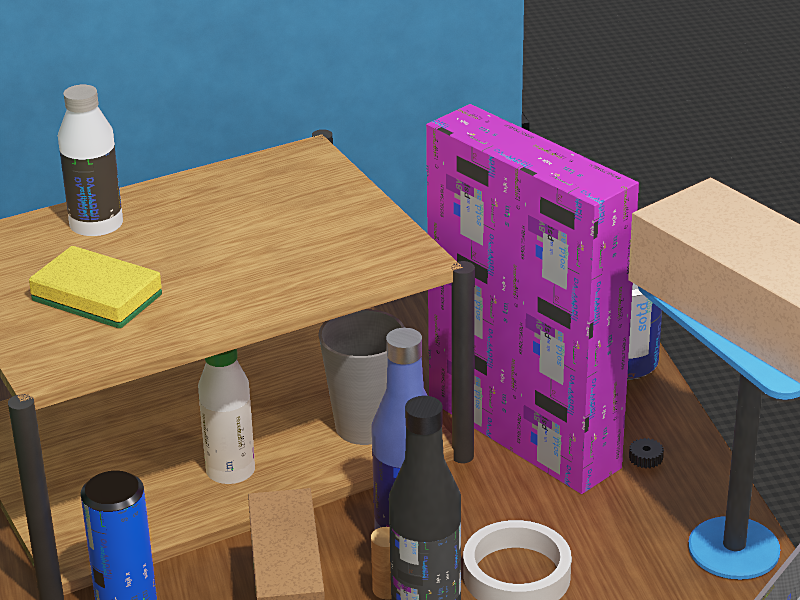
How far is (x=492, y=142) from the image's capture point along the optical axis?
171.2 cm

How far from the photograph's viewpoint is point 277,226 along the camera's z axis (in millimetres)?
1788

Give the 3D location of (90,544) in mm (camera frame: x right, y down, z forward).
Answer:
(-262, 207, 1612)

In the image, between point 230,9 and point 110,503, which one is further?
point 230,9

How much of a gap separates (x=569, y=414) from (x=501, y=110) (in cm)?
74.0

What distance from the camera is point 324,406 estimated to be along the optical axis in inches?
74.50

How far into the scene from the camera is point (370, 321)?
1.838 metres

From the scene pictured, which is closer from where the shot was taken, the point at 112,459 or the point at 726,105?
the point at 112,459

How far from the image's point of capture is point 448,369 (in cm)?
187.1

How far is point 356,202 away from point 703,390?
126.4 centimetres

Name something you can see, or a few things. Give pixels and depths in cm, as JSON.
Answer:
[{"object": "bottle", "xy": [226, 419], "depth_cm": 175.1}, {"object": "can", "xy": [118, 537], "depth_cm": 159.5}]

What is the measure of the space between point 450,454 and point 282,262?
0.850 feet

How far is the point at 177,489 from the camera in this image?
1.787m

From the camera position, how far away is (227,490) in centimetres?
178.5

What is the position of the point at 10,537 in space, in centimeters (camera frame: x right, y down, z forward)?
(-35.9, 21.9, 175.3)

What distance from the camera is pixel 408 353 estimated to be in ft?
5.236

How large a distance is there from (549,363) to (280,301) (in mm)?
258

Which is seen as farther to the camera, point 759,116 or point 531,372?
point 759,116
